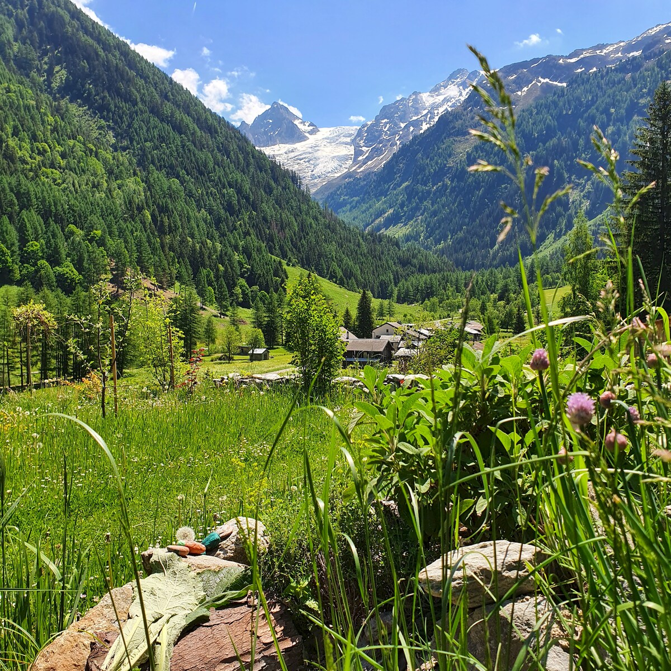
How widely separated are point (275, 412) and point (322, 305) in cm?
583

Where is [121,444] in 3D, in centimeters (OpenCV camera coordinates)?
(-253, 128, 537)

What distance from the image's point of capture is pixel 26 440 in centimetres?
498

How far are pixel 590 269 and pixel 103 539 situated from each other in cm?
514

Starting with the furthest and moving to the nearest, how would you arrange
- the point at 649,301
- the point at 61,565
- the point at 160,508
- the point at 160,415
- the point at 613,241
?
the point at 160,415 → the point at 160,508 → the point at 61,565 → the point at 613,241 → the point at 649,301

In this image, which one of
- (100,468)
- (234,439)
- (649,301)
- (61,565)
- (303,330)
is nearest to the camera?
(649,301)

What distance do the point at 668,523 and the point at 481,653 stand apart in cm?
81

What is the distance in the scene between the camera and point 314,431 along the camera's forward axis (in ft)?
19.8

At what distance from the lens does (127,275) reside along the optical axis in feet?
29.1

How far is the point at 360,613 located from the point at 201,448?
13.0 feet

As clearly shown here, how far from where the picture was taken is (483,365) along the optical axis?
168 centimetres

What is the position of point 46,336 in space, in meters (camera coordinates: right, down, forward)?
(-3.61, 0.01, 5.68)

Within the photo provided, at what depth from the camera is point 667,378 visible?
1.16 metres

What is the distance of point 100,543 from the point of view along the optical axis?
283 cm

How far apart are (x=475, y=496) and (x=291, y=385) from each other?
7.82 m

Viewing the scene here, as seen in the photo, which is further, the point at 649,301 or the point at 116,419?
the point at 116,419

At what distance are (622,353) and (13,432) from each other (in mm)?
6327

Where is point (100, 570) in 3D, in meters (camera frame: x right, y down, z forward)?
(-1.17, 1.17, 2.27)

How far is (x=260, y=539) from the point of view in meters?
2.23

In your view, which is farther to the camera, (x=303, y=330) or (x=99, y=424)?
(x=303, y=330)

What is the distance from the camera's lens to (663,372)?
113 centimetres

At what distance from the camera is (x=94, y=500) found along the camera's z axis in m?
3.86

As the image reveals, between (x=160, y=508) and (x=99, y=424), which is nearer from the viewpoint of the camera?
(x=160, y=508)
